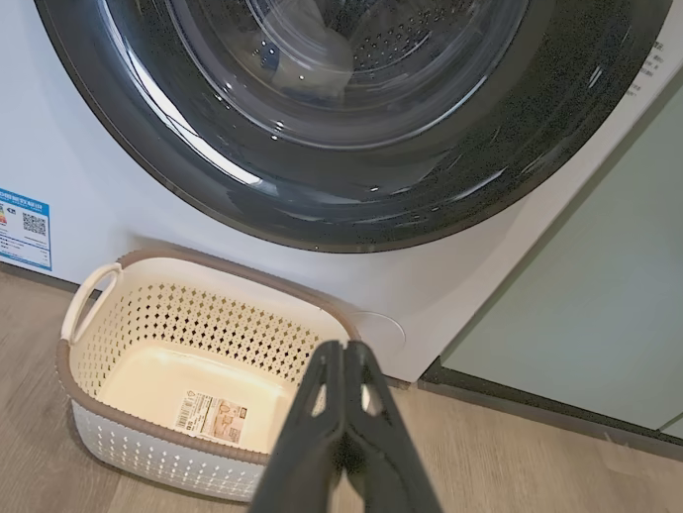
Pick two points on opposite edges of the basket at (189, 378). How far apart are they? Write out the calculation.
Physical span ≈ 25.2 cm
Edges: (151, 479), (233, 264)
Apparent span = √((233 − 151)² + (479 − 264)²) = 230 px
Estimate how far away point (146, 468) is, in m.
0.492
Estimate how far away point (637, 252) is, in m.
0.543
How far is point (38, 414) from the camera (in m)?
0.536
